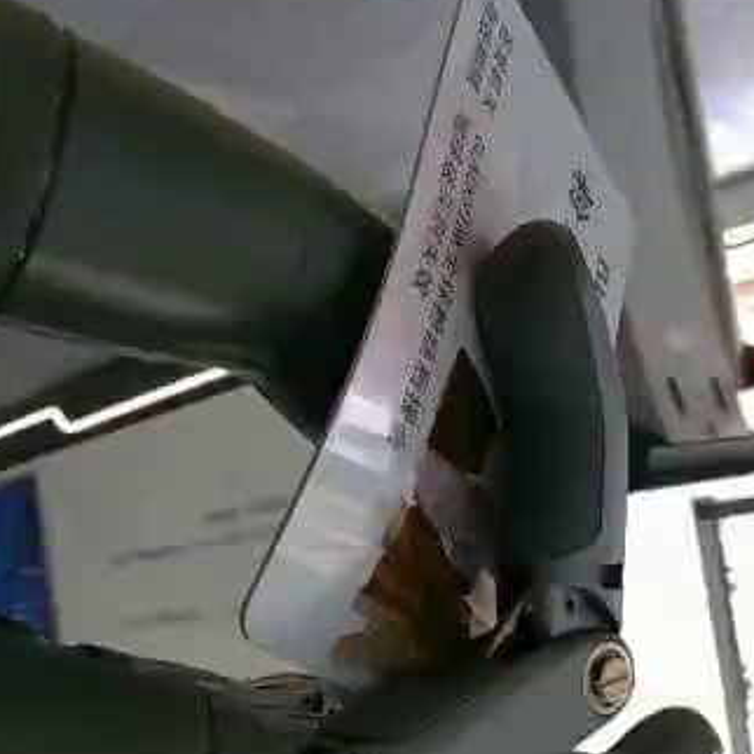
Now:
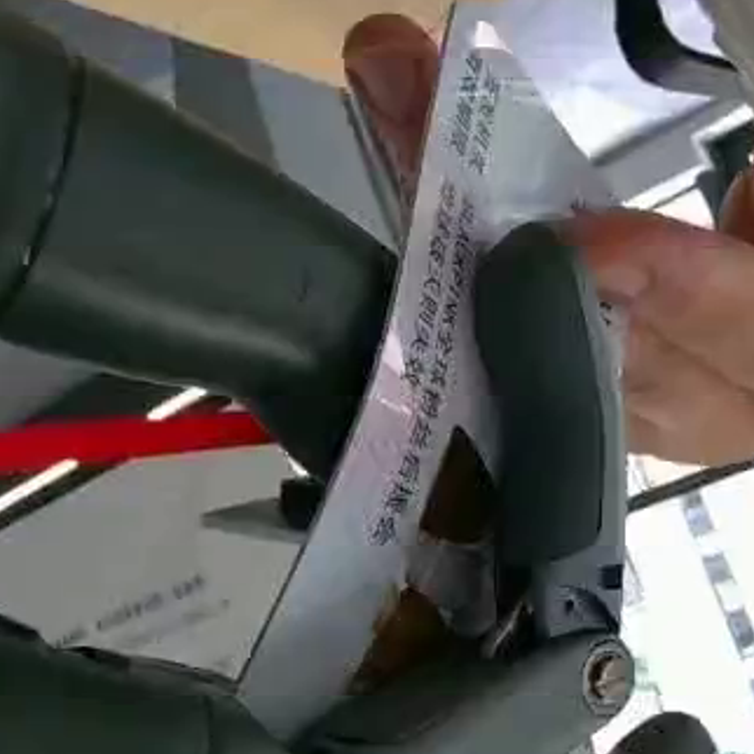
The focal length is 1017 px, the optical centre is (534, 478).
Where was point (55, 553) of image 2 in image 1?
[263, 428]
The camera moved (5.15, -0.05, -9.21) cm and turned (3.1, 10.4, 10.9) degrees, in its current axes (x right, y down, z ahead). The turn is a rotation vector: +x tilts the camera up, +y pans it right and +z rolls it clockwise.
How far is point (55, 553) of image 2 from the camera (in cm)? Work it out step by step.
Same point in image 1: (263, 428)
Lens distortion: small
Without the rotation = (263, 428) rotated by (-3.1, -10.4, -10.9) degrees = (54, 555)
Shift in y = 555 − 553 = 2 px, too small to triangulate
Estimated depth ≈ 386.1 cm
